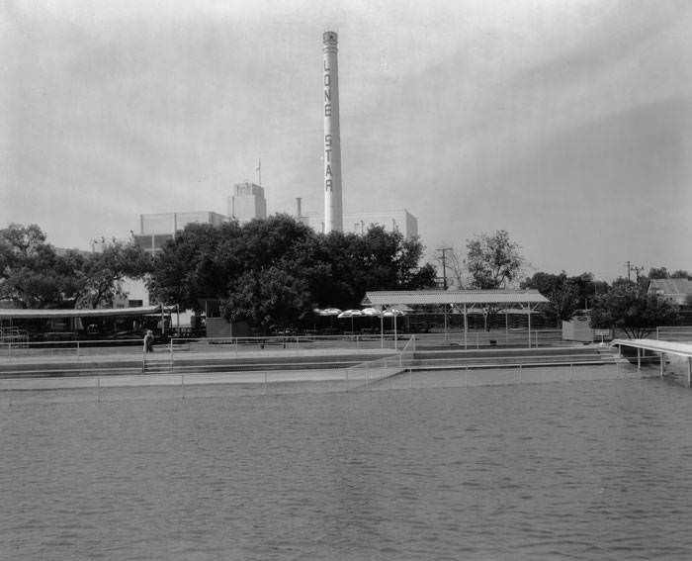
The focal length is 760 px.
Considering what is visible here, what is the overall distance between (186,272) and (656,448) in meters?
45.3

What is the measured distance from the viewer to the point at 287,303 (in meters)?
50.4

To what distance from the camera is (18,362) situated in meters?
34.9

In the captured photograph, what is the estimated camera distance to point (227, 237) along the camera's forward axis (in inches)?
2325

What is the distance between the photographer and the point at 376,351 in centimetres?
3747

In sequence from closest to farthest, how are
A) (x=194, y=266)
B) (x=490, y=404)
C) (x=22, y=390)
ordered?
1. (x=490, y=404)
2. (x=22, y=390)
3. (x=194, y=266)

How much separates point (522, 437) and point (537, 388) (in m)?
10.5

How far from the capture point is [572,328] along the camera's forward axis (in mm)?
48500

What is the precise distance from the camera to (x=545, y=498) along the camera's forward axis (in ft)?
41.7

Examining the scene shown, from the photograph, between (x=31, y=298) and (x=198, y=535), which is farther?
(x=31, y=298)

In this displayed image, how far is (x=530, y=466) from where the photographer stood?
14.9 meters

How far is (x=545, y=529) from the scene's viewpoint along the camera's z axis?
1105 cm

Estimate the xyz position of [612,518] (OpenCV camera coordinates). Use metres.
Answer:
(4.03, 3.60, 11.54)

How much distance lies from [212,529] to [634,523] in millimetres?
6262

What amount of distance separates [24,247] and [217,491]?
194ft

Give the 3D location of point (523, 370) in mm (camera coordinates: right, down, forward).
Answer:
(7894, 4002, 33969)

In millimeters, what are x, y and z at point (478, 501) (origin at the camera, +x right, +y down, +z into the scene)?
(2201, 3649, 12641)

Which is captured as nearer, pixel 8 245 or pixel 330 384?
pixel 330 384

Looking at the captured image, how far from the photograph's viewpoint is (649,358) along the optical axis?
1433 inches

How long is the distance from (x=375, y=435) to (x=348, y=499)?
5.71 metres

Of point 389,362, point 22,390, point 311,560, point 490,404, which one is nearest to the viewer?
point 311,560

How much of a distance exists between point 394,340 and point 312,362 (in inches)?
231

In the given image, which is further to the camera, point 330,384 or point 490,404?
point 330,384
